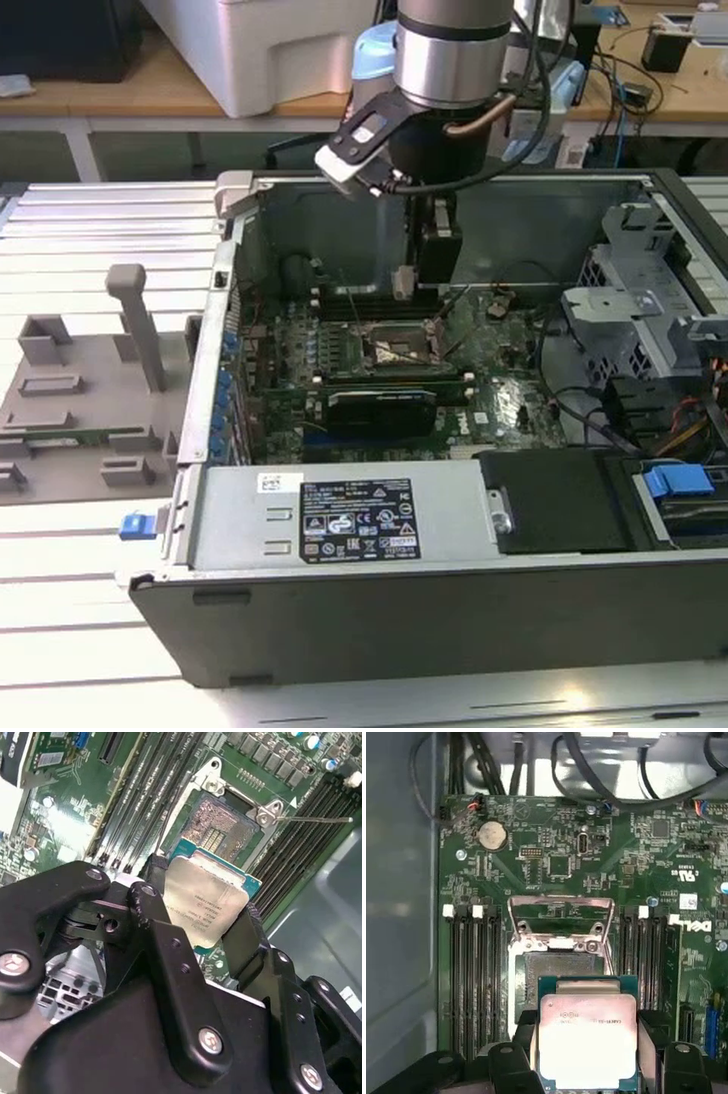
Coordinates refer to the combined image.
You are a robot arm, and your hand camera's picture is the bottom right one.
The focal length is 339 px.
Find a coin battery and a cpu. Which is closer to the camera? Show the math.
Coin battery: at (493, 834), depth ≈ 24.4 cm
Cpu: at (588, 1039), depth ≈ 14.9 cm
Compare the depths: 14.9 < 24.4
Answer: cpu
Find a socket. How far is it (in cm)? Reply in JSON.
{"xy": [560, 958], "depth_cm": 24.9}
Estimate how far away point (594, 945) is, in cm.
24.8
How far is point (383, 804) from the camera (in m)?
0.18
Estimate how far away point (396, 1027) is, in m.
0.20
